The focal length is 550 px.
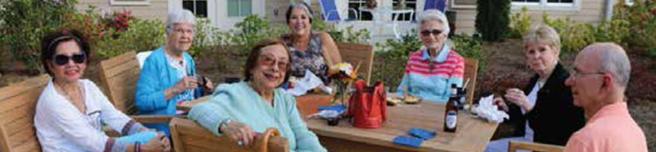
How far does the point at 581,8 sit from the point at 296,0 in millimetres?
5433

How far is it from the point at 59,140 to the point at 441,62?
2.09 m

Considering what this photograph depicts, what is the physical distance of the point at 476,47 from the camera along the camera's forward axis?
6105 mm

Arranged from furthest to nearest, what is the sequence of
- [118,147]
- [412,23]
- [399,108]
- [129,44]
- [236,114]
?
[412,23] > [129,44] > [399,108] > [118,147] > [236,114]

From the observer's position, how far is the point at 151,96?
3076 mm

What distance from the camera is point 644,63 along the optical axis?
23.5 ft

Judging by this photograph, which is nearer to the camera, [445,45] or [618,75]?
[618,75]

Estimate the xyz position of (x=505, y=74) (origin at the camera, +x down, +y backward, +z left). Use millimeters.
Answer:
(-15, -6512, -2091)

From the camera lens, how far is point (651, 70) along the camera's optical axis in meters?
6.72

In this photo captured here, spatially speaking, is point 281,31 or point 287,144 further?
point 281,31

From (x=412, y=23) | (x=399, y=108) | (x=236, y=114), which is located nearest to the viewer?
(x=236, y=114)

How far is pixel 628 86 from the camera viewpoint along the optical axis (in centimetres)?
584

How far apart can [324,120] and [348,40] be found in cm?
415

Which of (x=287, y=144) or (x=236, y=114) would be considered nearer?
(x=287, y=144)

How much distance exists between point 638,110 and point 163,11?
7012 mm

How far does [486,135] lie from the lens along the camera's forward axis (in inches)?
93.8

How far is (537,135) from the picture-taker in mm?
2768

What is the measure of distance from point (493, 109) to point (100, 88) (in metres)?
3.77

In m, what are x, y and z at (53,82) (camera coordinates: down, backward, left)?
(0.03, -2.35, 1.17)

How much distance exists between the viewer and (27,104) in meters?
2.31

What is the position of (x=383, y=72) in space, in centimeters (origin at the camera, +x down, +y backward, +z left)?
(-3, -582, -59)

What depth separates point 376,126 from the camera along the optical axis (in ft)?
8.07

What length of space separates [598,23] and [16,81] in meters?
9.62
